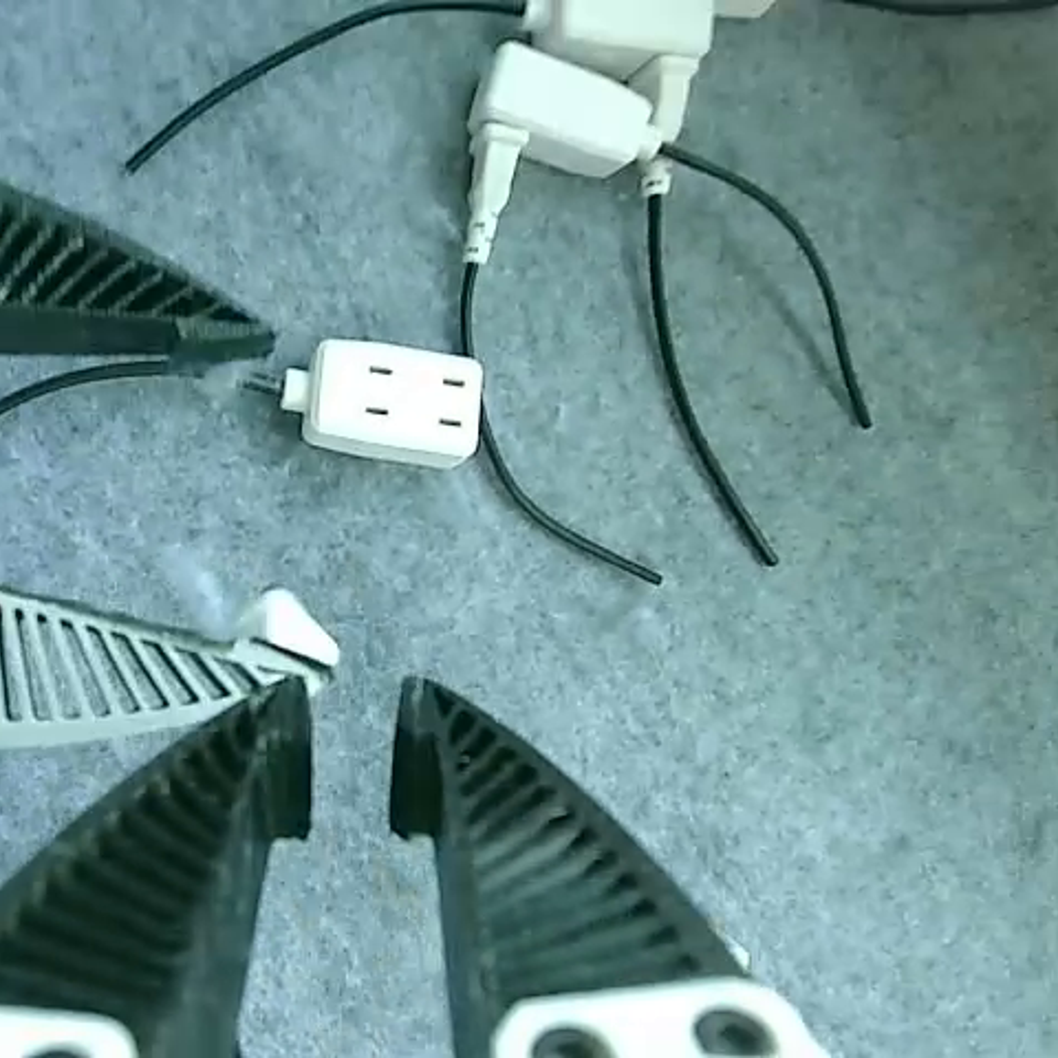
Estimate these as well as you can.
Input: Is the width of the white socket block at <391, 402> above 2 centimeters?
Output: yes
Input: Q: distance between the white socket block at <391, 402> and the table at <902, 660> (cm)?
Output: Best guess: 20.7 centimeters.
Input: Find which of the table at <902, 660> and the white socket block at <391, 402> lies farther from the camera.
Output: The farther one is the table.
